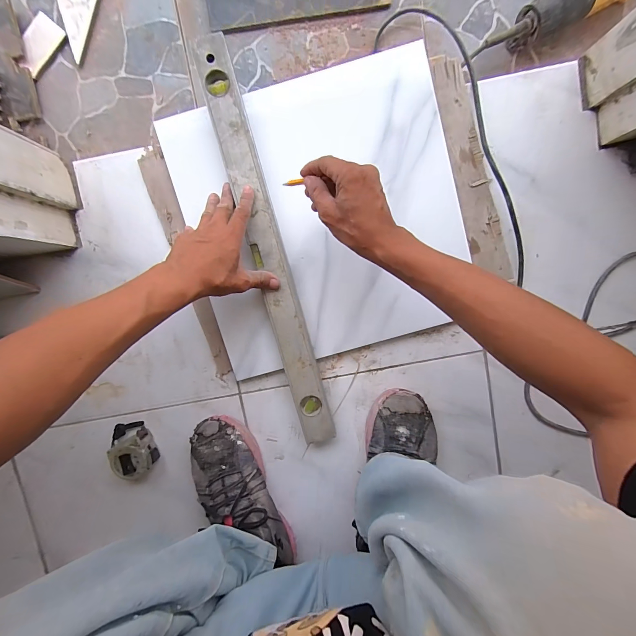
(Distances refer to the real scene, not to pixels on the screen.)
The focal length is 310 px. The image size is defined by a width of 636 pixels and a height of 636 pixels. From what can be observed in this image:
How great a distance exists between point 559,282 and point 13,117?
3.053 ft

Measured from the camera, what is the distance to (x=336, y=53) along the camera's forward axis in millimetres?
515

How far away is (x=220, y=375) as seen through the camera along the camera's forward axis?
49.7cm

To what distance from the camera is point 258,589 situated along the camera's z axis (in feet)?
1.053

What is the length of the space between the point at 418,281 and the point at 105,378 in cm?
50.6

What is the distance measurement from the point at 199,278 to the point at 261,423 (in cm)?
27.8

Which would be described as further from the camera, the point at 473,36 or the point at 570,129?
the point at 473,36

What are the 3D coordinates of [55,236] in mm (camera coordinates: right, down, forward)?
(-374, -116, 438)

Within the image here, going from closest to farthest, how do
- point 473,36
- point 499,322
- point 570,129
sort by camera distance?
1. point 499,322
2. point 570,129
3. point 473,36

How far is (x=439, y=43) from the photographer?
1.669ft

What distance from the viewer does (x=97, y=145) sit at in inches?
20.79

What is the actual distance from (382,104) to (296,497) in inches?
24.55

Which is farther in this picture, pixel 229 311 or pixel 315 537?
pixel 315 537

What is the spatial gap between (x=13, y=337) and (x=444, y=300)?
1.188 feet

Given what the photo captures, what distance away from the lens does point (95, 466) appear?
52.8 centimetres

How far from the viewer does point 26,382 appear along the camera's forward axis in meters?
0.212

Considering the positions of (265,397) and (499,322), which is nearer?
(499,322)

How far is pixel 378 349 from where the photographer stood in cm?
49.4

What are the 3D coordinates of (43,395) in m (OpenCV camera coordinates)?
(-0.195, 0.055, 0.218)

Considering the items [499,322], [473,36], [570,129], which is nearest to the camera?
[499,322]

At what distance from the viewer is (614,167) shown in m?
0.459

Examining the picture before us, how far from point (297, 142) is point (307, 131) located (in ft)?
0.068

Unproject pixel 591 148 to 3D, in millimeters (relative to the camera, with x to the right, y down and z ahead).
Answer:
(405, -251, 455)
